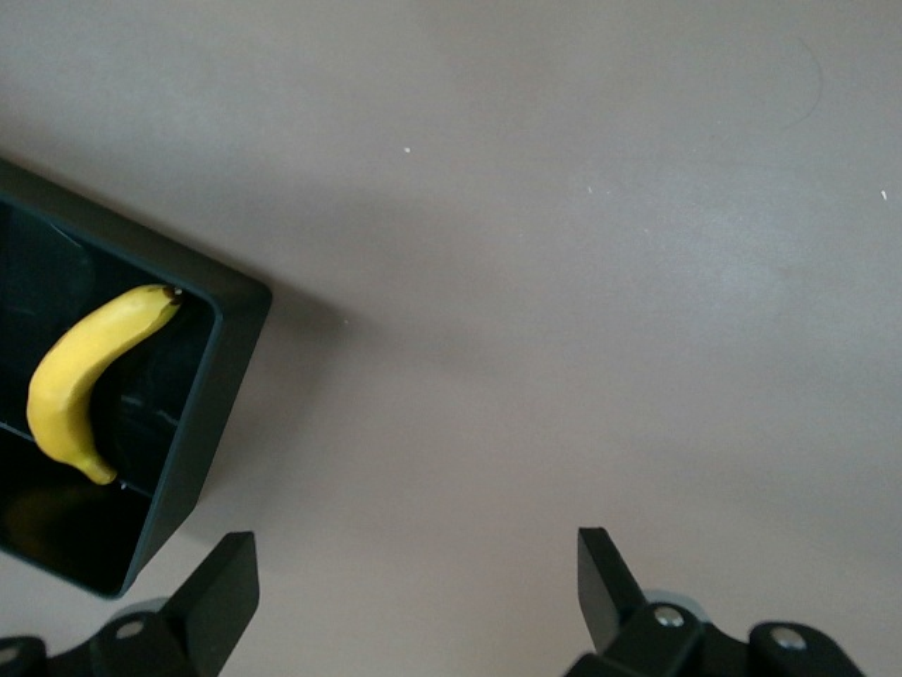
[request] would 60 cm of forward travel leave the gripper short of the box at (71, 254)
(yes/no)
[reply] No
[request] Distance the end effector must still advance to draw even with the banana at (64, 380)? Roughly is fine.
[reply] ~25 cm
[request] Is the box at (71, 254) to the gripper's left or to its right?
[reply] Left
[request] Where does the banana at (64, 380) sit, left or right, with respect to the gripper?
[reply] Left
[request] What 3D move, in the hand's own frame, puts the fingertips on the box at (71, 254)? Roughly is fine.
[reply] 29 cm to the left, 10 cm up, 28 cm forward
